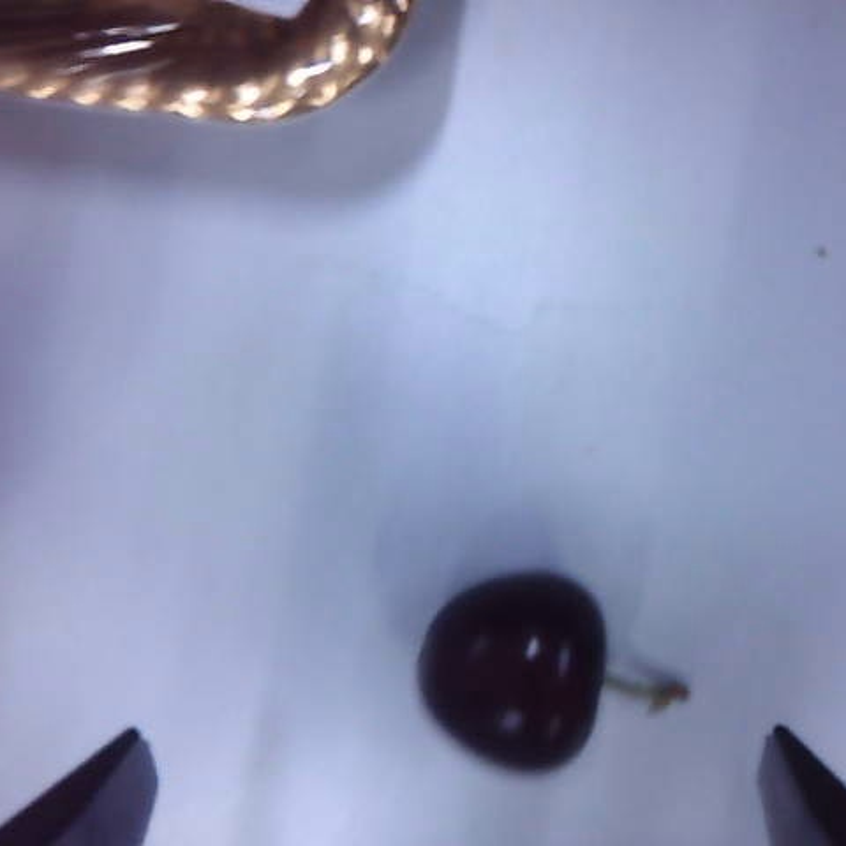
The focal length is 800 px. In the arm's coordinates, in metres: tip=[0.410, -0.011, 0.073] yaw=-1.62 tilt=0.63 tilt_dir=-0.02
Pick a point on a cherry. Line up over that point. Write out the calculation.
Cherry: at (512, 672)
Spot straight below the gripper: (473, 691)
Gap right in the picture ≈ 0.005 m
Gap up in the picture ≈ 0.003 m
Picture right, in the arm's axes = (cos(yaw), sin(yaw)) = (cos(-1.62), sin(-1.62)) = (-0.049, -0.999)
Picture up, in the arm's axes = (-sin(yaw), cos(yaw)) = (0.999, -0.049)
Move = gap right × picture right + gap up × picture up = 0.005 × (-0.049, -0.999) + 0.003 × (0.999, -0.049) = (0.003, -0.005) m
New position = tip + move = (0.410, -0.011) + (0.003, -0.005) = (0.413, -0.016) m
Length of the move = √(0.003² + (-0.005)²) = 0.006 m
Lined up already (within 0.02 m)? 0.006 < 0.02, so yes
